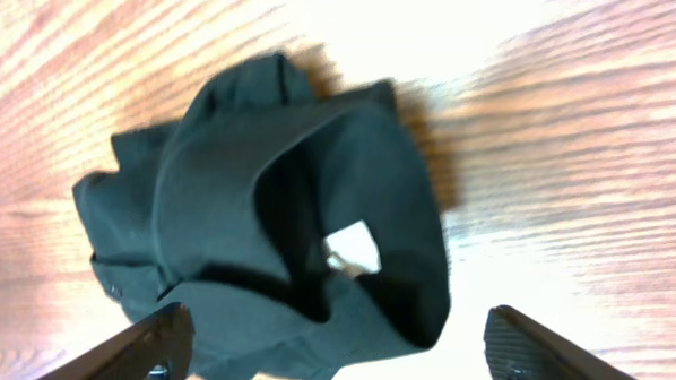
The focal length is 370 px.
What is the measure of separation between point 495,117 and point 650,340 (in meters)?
0.159

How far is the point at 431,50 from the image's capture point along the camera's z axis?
18.4 centimetres

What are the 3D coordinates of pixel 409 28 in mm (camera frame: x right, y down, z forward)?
(36, -81, 184)

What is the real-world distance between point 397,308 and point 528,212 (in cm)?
8.9

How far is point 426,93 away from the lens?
19.3 cm

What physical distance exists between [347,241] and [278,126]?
70mm

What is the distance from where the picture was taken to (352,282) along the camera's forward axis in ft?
0.589

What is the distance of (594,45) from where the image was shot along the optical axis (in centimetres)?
16.5

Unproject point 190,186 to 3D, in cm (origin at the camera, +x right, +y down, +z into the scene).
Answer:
(-6.5, -0.2, 16.1)

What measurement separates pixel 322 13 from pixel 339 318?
15.8 centimetres

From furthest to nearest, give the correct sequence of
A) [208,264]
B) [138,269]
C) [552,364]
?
1. [138,269]
2. [208,264]
3. [552,364]

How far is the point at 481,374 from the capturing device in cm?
25.0

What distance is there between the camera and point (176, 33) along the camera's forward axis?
0.722 feet

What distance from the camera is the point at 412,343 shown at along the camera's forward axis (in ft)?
0.578

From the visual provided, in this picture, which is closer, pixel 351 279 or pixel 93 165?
pixel 351 279

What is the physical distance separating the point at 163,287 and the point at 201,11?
0.514 feet

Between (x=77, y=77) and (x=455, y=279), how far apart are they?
289 mm

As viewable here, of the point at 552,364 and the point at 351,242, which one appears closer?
the point at 552,364

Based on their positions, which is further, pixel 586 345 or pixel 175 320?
pixel 586 345

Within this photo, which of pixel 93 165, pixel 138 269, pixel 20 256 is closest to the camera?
pixel 138 269

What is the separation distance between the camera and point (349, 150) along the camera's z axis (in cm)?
17.7

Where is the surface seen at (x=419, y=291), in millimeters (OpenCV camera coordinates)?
(42, 52, 189)

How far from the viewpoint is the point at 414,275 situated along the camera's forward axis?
0.620 feet
